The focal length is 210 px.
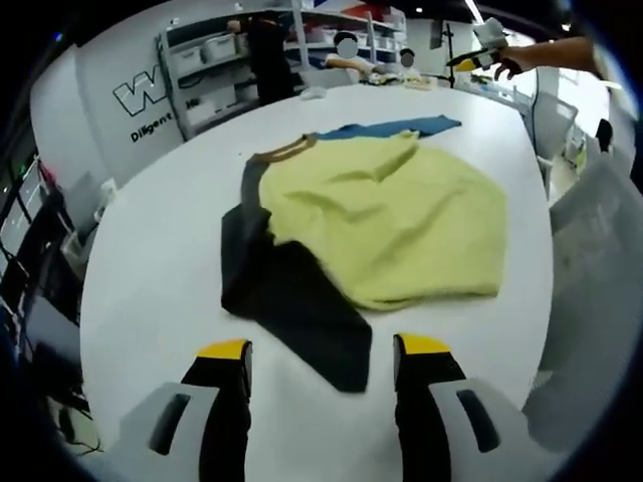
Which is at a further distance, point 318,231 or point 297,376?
point 318,231

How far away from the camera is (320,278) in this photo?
163 millimetres

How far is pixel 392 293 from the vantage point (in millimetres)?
156

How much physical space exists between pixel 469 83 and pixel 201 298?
3.76m

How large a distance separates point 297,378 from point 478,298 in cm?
15.9

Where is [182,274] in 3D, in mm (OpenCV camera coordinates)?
(-167, 40, 207)

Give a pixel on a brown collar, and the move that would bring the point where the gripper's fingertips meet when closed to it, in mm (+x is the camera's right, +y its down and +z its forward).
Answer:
(281, 154), offset (-80, -212, 248)

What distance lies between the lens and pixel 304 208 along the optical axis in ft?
0.78

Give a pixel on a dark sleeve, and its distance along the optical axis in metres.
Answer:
(296,316), 0.156 metres

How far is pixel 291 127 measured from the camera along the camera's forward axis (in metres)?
0.52

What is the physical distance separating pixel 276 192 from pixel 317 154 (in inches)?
4.99

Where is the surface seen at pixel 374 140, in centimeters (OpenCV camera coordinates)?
(9.3, -19.3, 37.1)

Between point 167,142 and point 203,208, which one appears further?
point 167,142

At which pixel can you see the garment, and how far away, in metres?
[378,225], 0.207 metres

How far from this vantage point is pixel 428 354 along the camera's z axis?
0.261 ft

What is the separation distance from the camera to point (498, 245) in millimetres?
175

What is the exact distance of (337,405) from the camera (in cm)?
11.1

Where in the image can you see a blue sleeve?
(396, 128)

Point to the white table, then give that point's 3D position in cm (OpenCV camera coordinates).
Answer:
(151,271), at (-23.8, 4.2, 21.7)

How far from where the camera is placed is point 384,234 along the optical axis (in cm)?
19.7

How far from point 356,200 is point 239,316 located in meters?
0.17

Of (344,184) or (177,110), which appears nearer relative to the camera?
(344,184)
